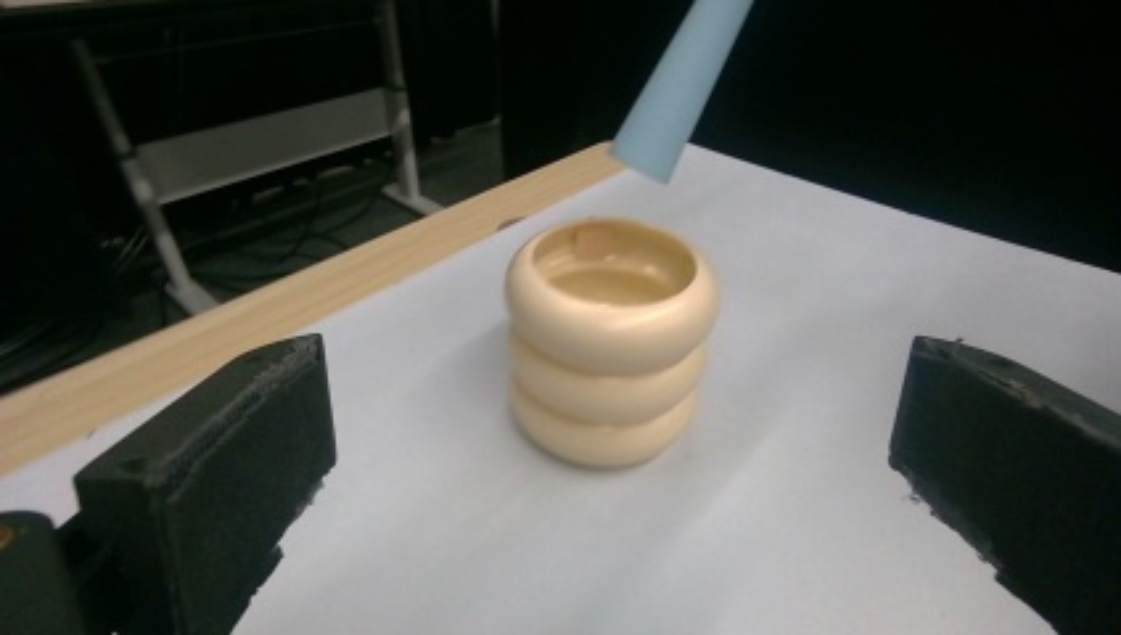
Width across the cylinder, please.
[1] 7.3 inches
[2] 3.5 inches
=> [2]
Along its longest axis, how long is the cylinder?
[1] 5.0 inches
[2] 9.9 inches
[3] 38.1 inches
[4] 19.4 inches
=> [1]
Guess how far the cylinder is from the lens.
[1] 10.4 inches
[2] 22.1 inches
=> [1]
